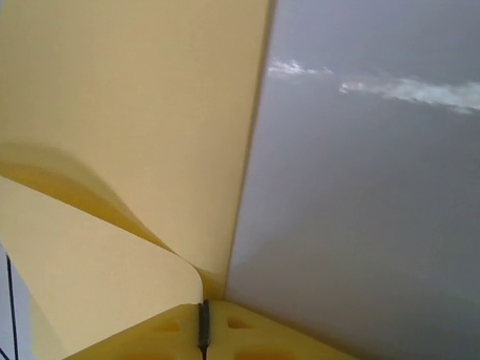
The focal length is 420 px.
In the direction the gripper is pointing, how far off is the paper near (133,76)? Along where the gripper points, the separation between its tips and the paper near (133,76) is 3.1 centimeters.
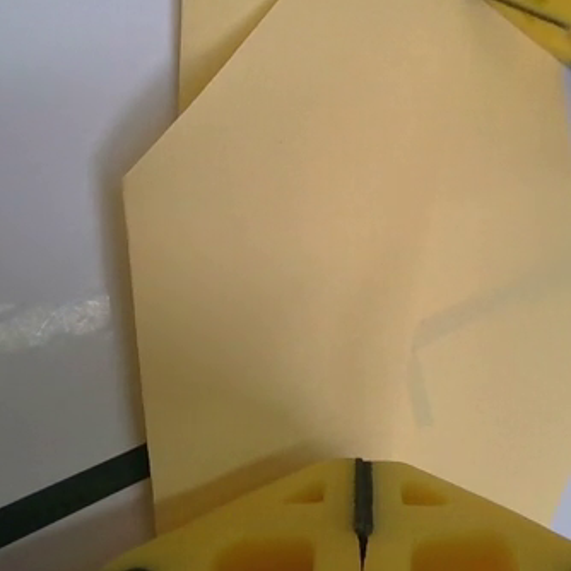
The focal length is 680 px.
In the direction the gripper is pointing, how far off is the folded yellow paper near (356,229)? Along where the gripper points, the separation between its tips and the folded yellow paper near (356,229) is 2.9 centimeters.
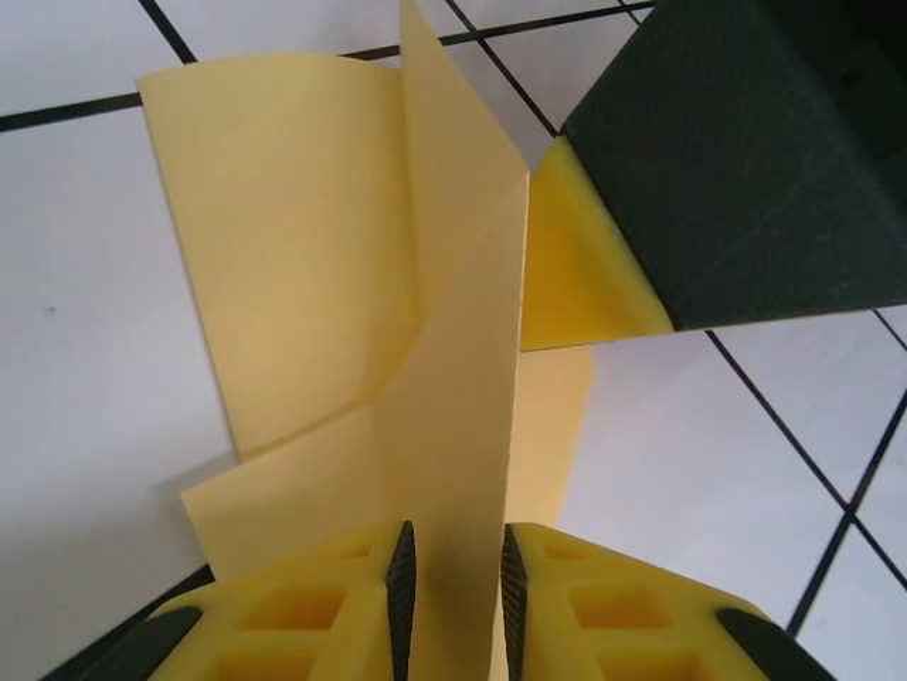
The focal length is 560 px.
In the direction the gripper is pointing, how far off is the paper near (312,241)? Along where the gripper points, the separation between its tips and the paper near (312,241) is 6.1 centimeters.
